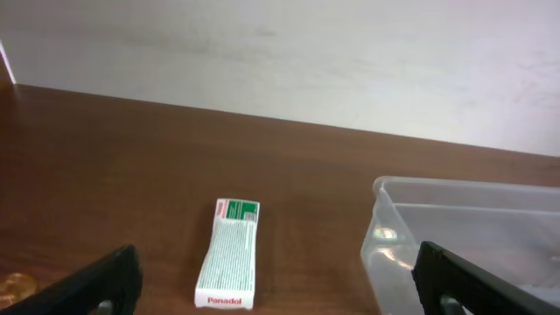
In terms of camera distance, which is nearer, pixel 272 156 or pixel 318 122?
pixel 272 156

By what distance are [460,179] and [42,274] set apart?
1.984ft

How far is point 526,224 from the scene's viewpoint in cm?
34.9

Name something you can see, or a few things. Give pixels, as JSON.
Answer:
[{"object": "small gold-lidded jar", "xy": [13, 284]}]

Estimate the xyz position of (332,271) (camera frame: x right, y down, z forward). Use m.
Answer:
(0.056, 0.123, 0.307)

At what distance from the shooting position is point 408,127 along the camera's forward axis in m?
0.631

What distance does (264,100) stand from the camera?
60.4 cm

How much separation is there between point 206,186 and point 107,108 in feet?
1.027

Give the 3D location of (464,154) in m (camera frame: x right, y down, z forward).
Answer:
(0.392, -0.008, 0.602)

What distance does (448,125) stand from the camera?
2.054 ft

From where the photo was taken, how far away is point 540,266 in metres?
0.355

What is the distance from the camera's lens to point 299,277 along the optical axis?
0.295 m

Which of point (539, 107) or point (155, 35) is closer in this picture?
point (155, 35)

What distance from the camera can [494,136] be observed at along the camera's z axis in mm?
636

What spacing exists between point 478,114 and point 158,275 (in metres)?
0.675

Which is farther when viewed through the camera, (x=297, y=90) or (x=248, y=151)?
(x=297, y=90)

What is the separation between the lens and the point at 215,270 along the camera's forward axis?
258 millimetres

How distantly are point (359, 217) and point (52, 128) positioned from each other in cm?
51.0
